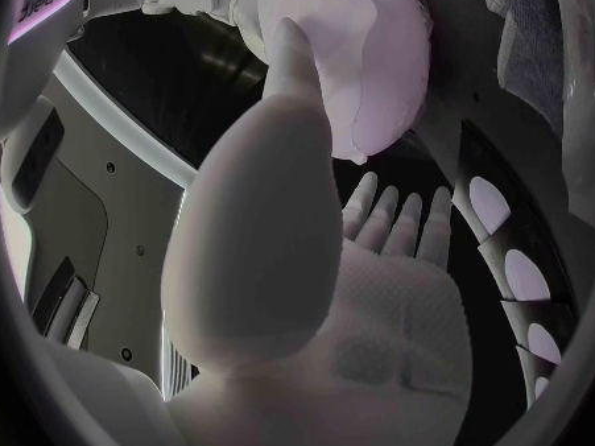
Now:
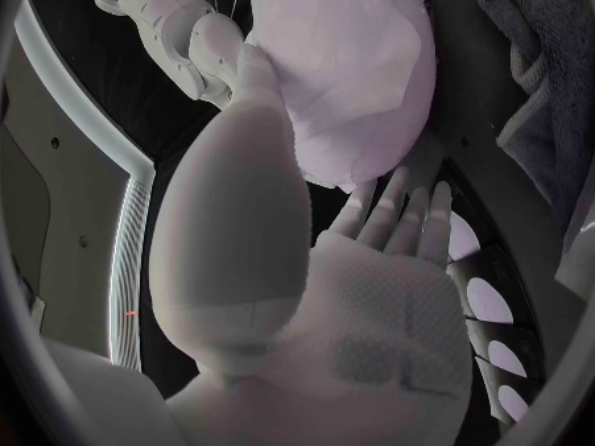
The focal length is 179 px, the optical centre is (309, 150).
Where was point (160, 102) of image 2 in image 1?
[207, 121]
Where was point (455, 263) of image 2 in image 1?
[491, 237]
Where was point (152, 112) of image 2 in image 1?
[200, 131]
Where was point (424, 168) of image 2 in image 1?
[448, 137]
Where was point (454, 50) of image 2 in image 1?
[443, 8]
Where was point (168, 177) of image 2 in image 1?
hidden
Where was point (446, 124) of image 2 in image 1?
[456, 84]
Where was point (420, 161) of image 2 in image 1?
[444, 131]
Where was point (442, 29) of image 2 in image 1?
out of view
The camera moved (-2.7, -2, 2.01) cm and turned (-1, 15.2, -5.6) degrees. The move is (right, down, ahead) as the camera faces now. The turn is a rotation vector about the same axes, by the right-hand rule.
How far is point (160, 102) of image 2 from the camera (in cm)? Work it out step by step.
In image 1: (207, 121)
Lens distortion: too large to triangulate
Depth by eye ≈ 102.7 cm
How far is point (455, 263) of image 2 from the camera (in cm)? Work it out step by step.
In image 1: (491, 237)
Lens distortion: too large to triangulate
Depth by eye ≈ 17.4 cm
